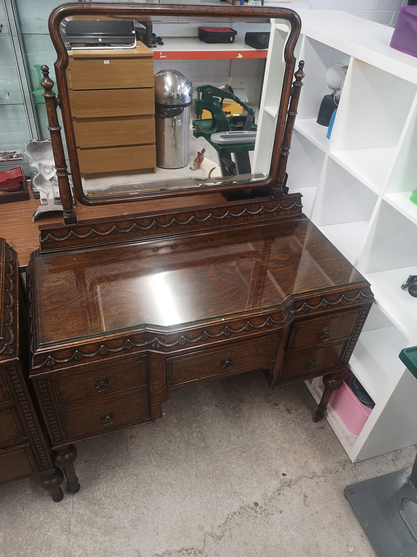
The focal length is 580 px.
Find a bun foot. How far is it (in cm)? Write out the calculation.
Position in the image: (67, 465)
Edge pixels: (63, 446), (74, 492)
Span in pixels = √((74 - 63)² + (492 - 446)²) = 47 px
Physical span ≈ 16.2 cm
Distance = focal length · physical span / span in pixels = 580 · 16.2 / 47 = 199.9 cm
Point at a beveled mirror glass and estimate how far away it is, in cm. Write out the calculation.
Position in the image: (171, 95)
Edge pixels: (60, 104), (289, 89)
Span in pixels = √((289 - 60)² + (104 - 89)²) = 229 px
Physical span ≈ 76.8 cm
Distance = focal length · physical span / span in pixels = 580 · 76.8 / 229 = 194.5 cm
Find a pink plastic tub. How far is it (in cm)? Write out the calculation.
Position in the image: (349, 406)
Edge pixels: (342, 373), (359, 432)
Span in pixels = √((359 - 342)² + (432 - 373)²) = 61 px
Physical span ≈ 25.6 cm
Distance = focal length · physical span / span in pixels = 580 · 25.6 / 61 = 243.4 cm
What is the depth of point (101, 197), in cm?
201.7
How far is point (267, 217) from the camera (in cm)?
223.8
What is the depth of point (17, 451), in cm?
190.2
